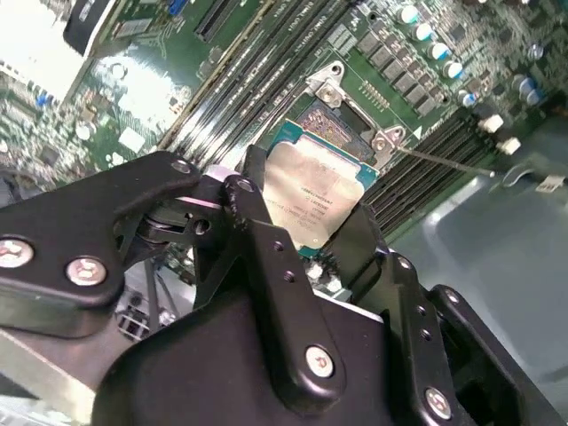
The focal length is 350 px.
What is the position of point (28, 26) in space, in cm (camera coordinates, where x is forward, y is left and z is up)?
(18.6, 13.6, 9.9)

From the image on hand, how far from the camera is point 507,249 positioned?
0.624 ft

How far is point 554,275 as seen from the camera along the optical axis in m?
0.16

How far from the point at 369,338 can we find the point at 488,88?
0.19m

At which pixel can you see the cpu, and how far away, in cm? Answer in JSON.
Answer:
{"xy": [312, 197], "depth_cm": 14.4}

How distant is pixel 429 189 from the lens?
240 mm

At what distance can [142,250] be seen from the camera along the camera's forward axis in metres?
0.10

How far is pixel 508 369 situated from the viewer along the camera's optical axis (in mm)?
90

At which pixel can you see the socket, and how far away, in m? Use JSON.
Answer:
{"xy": [343, 123], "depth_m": 0.215}

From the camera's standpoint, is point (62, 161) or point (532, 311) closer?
point (532, 311)

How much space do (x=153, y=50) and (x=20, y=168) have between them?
0.12m

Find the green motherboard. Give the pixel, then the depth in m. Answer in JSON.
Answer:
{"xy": [133, 98], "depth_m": 0.210}

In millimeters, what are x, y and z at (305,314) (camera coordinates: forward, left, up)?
(70, -5, -21)

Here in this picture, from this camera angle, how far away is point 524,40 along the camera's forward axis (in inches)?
7.68

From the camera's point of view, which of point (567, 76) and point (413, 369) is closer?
point (413, 369)

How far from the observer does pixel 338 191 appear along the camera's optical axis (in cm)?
14.3

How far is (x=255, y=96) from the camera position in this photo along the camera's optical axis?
20.9 cm

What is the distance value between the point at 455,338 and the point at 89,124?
22.6 centimetres

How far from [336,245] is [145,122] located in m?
0.14
